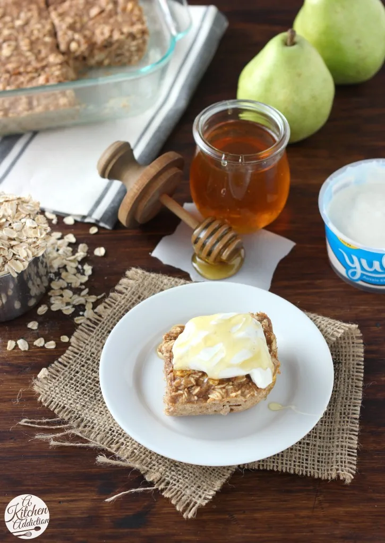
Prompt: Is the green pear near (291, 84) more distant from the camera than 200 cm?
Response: no

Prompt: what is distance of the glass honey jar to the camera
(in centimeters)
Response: 71.8 cm

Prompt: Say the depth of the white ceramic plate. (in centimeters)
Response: 64.2 cm

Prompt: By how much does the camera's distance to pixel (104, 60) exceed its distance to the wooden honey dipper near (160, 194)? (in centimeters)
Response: 13.4 cm

